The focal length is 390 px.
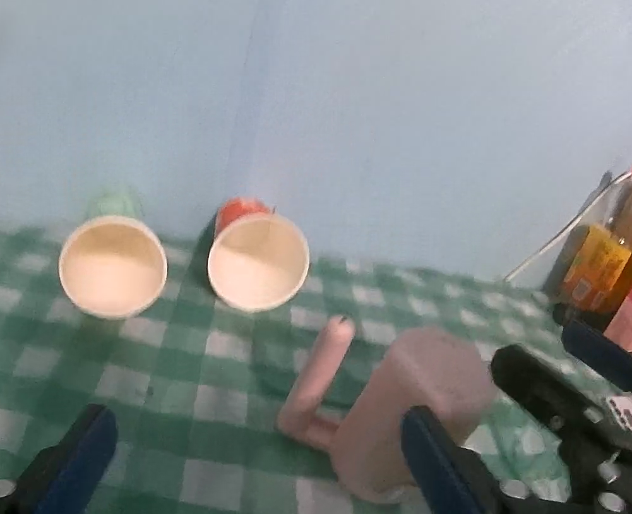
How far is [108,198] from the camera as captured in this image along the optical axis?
312 millimetres

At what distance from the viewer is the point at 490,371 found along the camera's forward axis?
14.1 centimetres

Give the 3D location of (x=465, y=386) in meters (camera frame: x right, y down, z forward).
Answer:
(0.079, 0.064, 0.182)

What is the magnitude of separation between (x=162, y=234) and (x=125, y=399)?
229 mm

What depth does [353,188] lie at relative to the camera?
433 millimetres

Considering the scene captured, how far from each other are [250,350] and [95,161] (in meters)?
0.255

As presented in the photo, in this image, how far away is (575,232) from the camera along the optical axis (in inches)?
21.08

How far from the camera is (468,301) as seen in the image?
1.545 ft

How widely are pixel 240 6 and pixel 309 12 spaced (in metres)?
0.065

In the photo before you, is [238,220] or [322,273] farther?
[322,273]

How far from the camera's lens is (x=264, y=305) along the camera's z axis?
345 millimetres

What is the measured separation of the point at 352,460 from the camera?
0.685 ft

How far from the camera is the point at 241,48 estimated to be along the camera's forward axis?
33.0cm

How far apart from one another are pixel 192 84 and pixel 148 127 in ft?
0.204

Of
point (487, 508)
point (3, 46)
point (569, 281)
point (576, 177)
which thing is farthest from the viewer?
point (569, 281)

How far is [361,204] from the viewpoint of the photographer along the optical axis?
0.446m

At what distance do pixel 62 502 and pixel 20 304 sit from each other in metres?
0.279

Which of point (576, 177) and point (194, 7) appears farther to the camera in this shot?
point (576, 177)

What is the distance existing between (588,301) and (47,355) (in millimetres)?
694

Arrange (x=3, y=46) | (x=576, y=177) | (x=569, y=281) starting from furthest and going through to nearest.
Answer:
(x=569, y=281) → (x=576, y=177) → (x=3, y=46)

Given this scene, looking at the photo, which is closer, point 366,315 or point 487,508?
point 487,508

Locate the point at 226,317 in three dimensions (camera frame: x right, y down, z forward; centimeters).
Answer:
(-7.6, 5.2, 32.2)

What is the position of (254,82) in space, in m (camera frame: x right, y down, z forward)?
(-0.054, -0.172, 0.350)
